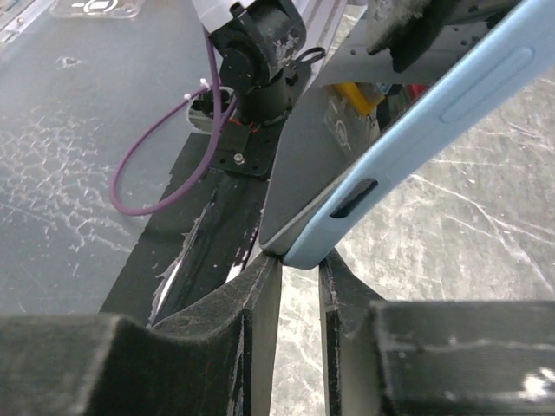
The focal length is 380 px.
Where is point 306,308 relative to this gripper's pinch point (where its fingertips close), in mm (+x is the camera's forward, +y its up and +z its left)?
(201, -76, -18)

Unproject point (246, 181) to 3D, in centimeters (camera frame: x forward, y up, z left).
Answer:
(43.5, 3.0, 3.4)

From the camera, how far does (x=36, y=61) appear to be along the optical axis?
23.97 inches

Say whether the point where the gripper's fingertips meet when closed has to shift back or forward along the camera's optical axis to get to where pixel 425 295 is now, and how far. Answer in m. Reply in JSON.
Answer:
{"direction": "forward", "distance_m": 0.190}

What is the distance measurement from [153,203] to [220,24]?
202 millimetres

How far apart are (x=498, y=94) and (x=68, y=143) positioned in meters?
0.539

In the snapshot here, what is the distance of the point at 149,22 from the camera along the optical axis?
62.5cm

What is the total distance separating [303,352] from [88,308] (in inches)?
8.29

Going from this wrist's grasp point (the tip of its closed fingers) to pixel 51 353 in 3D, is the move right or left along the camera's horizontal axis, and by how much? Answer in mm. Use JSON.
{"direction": "left", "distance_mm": 29}

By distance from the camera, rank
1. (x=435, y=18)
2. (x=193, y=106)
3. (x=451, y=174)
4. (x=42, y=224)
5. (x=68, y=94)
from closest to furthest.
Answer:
(x=435, y=18) → (x=451, y=174) → (x=42, y=224) → (x=193, y=106) → (x=68, y=94)

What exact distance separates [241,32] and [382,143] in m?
0.311

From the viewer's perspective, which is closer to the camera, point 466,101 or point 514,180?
point 466,101

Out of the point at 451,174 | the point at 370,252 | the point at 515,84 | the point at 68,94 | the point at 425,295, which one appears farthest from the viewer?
the point at 68,94

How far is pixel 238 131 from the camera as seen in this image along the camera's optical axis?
0.456 meters

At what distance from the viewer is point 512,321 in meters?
0.031

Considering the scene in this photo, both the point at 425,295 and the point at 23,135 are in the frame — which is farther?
the point at 23,135

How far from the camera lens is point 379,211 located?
0.392 m

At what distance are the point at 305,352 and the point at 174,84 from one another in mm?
399

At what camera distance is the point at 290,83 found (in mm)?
494

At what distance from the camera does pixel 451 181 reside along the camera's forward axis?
0.399 m

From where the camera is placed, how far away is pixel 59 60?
0.603 metres

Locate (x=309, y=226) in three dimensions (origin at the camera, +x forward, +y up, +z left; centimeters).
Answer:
(10.5, -0.5, -0.9)

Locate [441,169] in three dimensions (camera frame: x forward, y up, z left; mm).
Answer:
(409, 44, -186)

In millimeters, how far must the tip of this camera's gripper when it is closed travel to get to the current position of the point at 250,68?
267

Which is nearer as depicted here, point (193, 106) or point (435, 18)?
point (435, 18)

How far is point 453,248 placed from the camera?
0.359 m
